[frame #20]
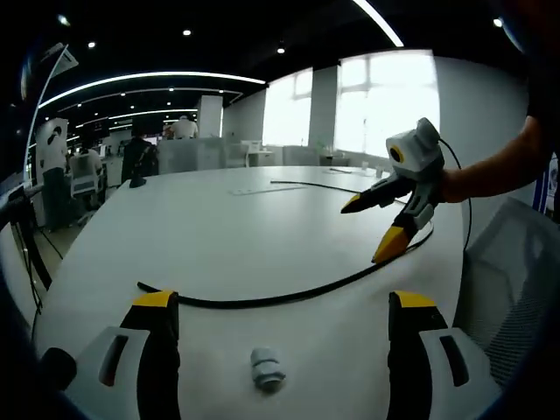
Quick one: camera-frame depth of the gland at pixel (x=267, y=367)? Approximately 9.0 cm.
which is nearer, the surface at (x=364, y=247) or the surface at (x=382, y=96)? It looks like the surface at (x=364, y=247) is nearer.
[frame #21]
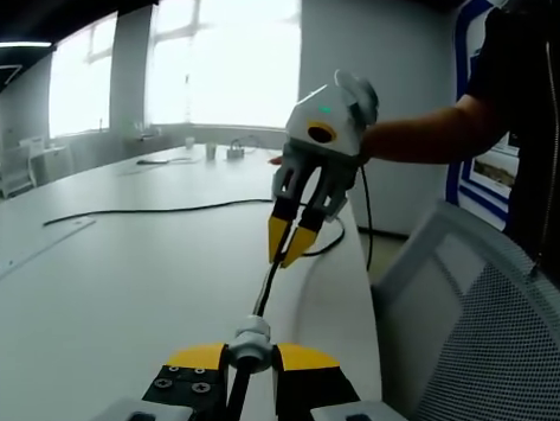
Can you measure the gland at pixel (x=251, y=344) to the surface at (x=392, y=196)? roughly 250.2 cm
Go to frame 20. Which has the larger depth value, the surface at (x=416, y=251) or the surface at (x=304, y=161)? The surface at (x=304, y=161) is more distant.
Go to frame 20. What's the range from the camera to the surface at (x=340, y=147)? Approximately 295.2 cm.
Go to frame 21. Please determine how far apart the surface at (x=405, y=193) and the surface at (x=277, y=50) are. About 186.8 cm apart.
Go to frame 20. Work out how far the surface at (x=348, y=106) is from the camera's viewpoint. Its depth is about 260.6 cm.
